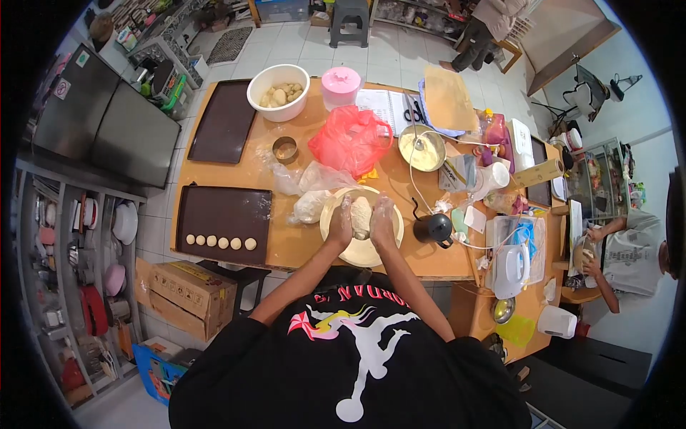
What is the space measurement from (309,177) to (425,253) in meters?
0.45

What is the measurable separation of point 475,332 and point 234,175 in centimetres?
108.1

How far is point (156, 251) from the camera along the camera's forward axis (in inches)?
48.85

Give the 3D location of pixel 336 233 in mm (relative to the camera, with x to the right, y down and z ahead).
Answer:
(-24, 23, 454)

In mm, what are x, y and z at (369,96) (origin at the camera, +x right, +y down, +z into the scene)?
(82, -475, 732)

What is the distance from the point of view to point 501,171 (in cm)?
60.4

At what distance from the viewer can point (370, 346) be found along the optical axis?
0.846 feet

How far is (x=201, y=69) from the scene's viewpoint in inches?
50.99

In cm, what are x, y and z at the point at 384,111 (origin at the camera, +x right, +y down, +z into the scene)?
(13.2, -40.6, 72.4)

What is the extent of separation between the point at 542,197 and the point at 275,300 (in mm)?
1223

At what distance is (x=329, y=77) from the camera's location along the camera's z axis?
0.57 meters

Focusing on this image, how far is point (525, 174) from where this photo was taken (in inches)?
24.36

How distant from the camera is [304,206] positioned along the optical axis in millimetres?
627

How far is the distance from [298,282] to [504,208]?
719 millimetres

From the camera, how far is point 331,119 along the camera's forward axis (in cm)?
60.7

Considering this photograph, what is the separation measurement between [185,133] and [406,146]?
5.841 ft

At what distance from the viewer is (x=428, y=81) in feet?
2.29

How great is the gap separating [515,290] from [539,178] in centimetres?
41.1
